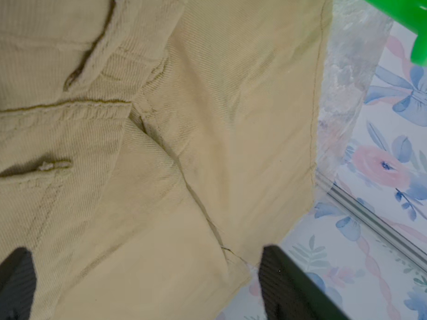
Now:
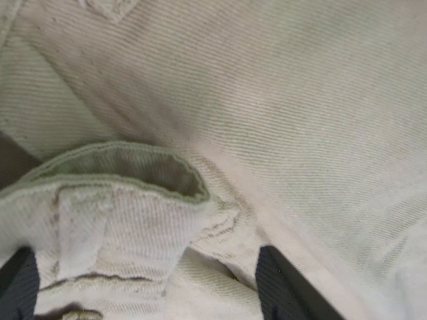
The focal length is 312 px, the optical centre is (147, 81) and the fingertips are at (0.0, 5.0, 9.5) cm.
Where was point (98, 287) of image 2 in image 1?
[84, 113]
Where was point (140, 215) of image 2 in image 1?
[154, 8]
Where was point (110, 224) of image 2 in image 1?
[140, 11]
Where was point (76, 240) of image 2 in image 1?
[123, 18]
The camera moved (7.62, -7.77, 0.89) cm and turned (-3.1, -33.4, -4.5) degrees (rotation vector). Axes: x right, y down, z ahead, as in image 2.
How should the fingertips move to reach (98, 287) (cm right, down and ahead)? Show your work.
Same point in image 1: (84, 113)
Lens distortion: small
With the camera's turn undone = (84, 113) rotated by (3.1, 33.4, 4.5) degrees = (271, 99)
Disparity in y = 99 - 287 = -188 px
Pixels from centre = 99 - 81 = 18 px
Depth = (focal length * move down - pixels from centre * move ahead) / disparity = (312 * (-7.77) - 18 * 0.89) / (-188) = (-2424.24 - 16.02) / (-188) = -2440.26 / (-188) = 13.0 cm
Right of the camera: about -2.1 cm
Down from the camera: about 8.0 cm
Offset = (right, down, depth) - fingertips = (-2.1, 8.0, 13.0) - (0.0, 5.0, 9.5) = (-2.1, 3.0, 3.5) cm
If I closed now, would that point be between the fingertips? no
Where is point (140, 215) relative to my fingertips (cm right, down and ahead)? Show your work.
Same point in image 1: (154, 8)
Lens distortion: small
With the camera's turn undone = (154, 8) rotated by (3.1, 33.4, 4.5) degrees = (374, -20)
Disparity in y = -20 - 215 = -235 px
Pixels from centre = -20 - 81 = -101 px
Depth = (focal length * move down - pixels from centre * move ahead) / disparity = (312 * (-7.77) - (-101) * 0.89) / (-235) = (-2424.24 - (-89.89)) / (-235) = -2334.35 / (-235) = 9.9 cm
Right of the camera: about -0.2 cm
Down from the camera: about 4.0 cm
Offset = (right, down, depth) - fingertips = (-0.2, 4.0, 9.9) - (0.0, 5.0, 9.5) = (-0.2, -1.0, 0.4) cm
If I closed now, would that point be between the fingertips? maybe
